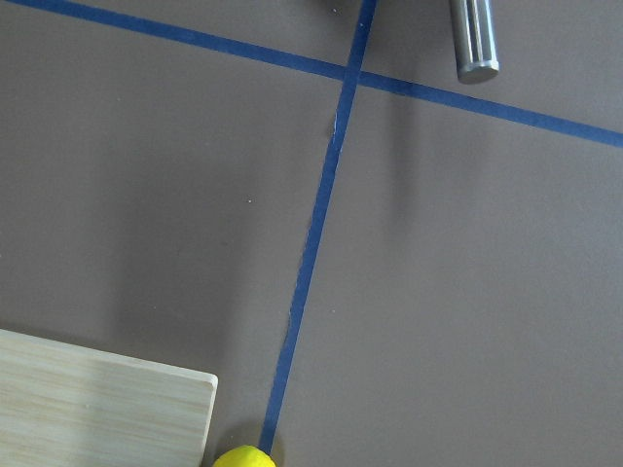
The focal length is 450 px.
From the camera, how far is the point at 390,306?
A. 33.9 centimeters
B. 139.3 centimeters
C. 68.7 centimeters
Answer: A.
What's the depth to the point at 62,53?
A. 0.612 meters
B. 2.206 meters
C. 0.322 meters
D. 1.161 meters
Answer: C.
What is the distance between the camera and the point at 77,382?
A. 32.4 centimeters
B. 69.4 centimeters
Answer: A.
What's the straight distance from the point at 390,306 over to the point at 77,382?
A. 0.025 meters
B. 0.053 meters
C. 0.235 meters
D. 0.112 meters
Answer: C.
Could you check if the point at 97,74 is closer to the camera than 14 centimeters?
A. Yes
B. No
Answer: B.
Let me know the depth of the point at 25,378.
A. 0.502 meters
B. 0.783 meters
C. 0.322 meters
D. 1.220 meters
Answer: C.
